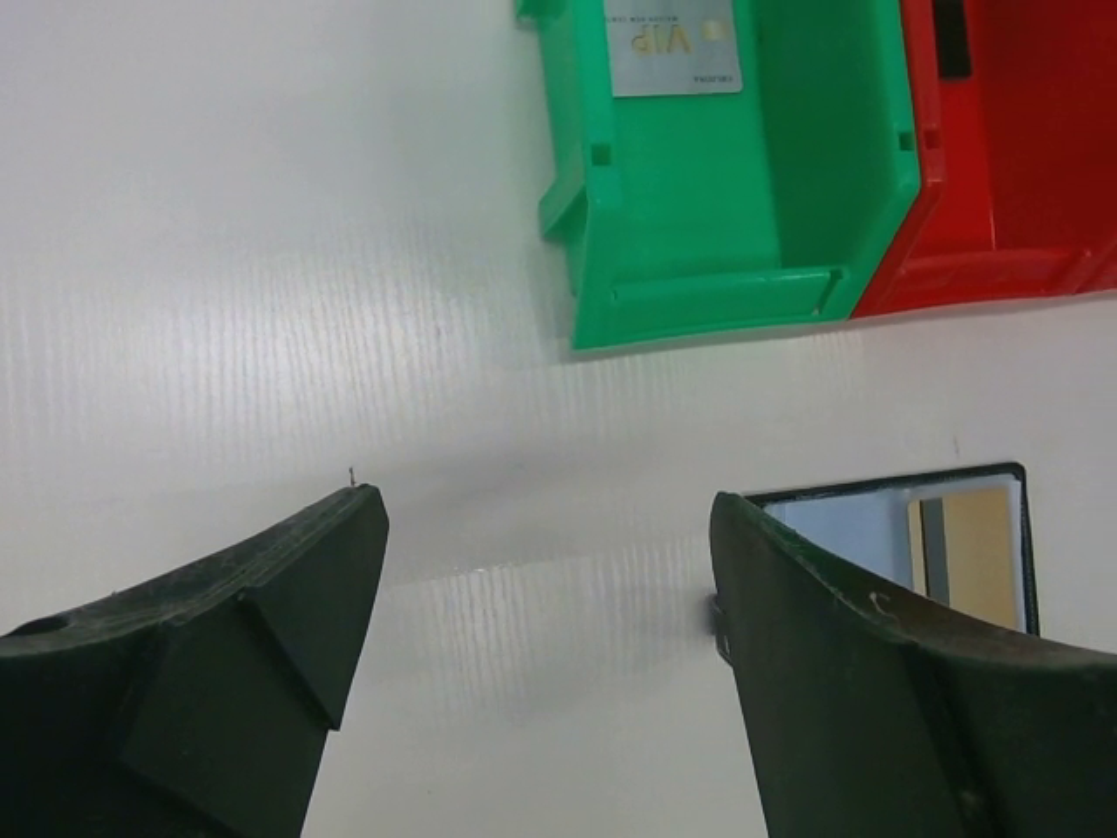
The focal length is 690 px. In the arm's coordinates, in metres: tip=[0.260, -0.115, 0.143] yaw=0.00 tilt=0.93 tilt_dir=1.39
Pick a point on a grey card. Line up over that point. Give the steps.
Grey card: pixel (672, 44)
Where the gripper would land: (473, 469)
Offset right in the picture ≈ 0.081 m
Offset up in the picture ≈ 0.180 m
Picture right, in the arm's axes = (cos(yaw), sin(yaw)) = (cos(0.00), sin(0.00)) = (1.000, 0.000)
Picture up, in the arm's axes = (-sin(yaw), cos(yaw)) = (0.000, 1.000)
Move = offset right × picture right + offset up × picture up = 0.081 × (1.000, 0.000) + 0.180 × (0.000, 1.000) = (0.081, 0.180) m
Target = tip + move = (0.260, -0.115) + (0.081, 0.180) = (0.341, 0.065) m
Length of the move = √(0.081² + 0.180²) = 0.197 m
Lined up to begin with (within 0.02 m)? 0.197 ≥ 0.02, so no
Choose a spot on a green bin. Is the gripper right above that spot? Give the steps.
Green bin: pixel (697, 297)
Where the gripper would land: (473, 469)
Offset right in the picture ≈ 0.077 m
Offset up in the picture ≈ 0.065 m
Picture right, in the arm's axes = (cos(yaw), sin(yaw)) = (cos(0.00), sin(0.00)) = (1.000, 0.000)
Picture up, in the arm's axes = (-sin(yaw), cos(yaw)) = (0.000, 1.000)
Move = offset right × picture right + offset up × picture up = 0.077 × (1.000, 0.000) + 0.065 × (0.000, 1.000) = (0.077, 0.065) m
Target = tip + move = (0.260, -0.115) + (0.077, 0.065) = (0.337, -0.050) m
Length of the move = √(0.077² + 0.065²) = 0.101 m
Lined up (within 0.02 m)? 0.101 ≥ 0.02, so no
